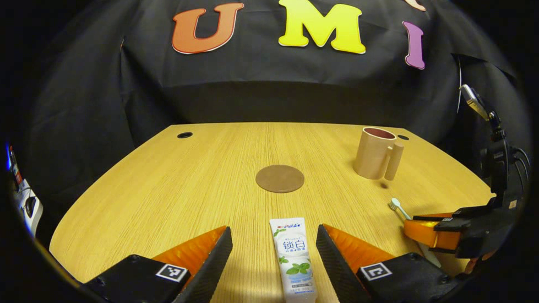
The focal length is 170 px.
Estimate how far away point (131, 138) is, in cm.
51.6
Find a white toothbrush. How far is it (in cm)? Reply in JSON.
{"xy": [395, 204], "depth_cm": 22.4}
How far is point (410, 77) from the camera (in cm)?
55.3
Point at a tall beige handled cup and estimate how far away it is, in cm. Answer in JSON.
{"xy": [380, 152], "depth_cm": 27.7}
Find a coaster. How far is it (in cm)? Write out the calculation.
Pixel: (279, 178)
Edge pixels: (256, 178), (304, 178)
Apparent size = 304 - 256 = 48 px
Actual size: about 8.6 cm
Depth = focal length * actual size / apparent size = 170 * 8.6 / 48 = 30.5 cm
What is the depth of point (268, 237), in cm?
19.3
